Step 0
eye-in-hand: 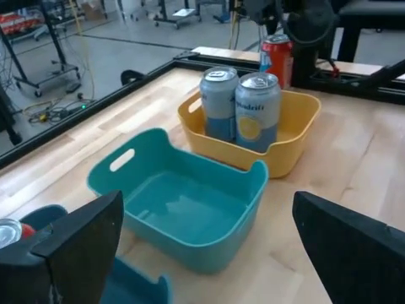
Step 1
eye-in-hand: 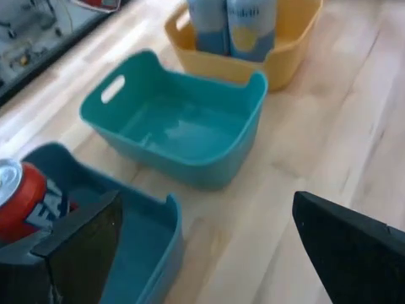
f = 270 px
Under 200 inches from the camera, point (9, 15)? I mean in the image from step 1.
Yes

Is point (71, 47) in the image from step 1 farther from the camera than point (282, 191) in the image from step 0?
Yes

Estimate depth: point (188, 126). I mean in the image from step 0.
19.1 inches

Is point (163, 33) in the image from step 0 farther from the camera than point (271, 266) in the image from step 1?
Yes

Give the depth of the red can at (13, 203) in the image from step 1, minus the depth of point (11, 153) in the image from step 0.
-12.1 inches

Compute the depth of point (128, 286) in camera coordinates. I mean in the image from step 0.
11.0 inches

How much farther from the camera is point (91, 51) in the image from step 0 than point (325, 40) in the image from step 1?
133.9 inches

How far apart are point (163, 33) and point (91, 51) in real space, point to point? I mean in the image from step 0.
43.8 inches

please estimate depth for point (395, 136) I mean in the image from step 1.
12.9 inches

